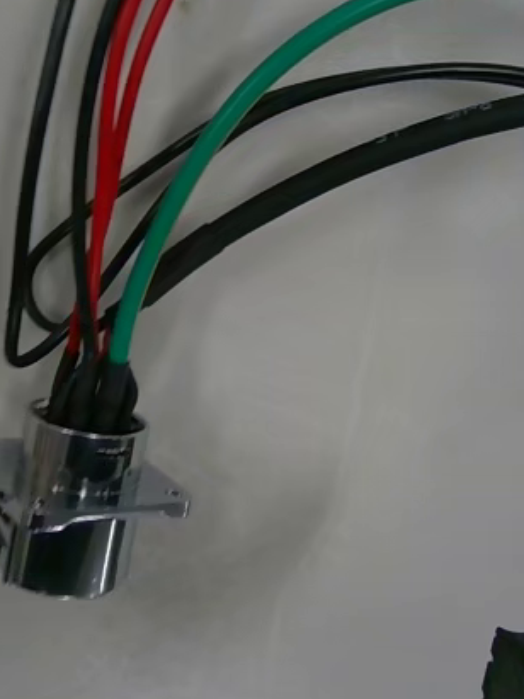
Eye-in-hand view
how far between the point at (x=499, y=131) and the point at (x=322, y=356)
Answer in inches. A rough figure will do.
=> 2 inches.
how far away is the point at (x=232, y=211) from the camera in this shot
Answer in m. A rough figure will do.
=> 0.11 metres.
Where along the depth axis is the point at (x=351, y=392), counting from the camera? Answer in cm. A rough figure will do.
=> 13 centimetres.
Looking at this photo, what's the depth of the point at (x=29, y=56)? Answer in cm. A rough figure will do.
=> 10 centimetres.
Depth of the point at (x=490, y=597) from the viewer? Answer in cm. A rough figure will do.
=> 16 centimetres.
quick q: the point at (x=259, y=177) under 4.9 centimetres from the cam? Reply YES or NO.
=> NO.
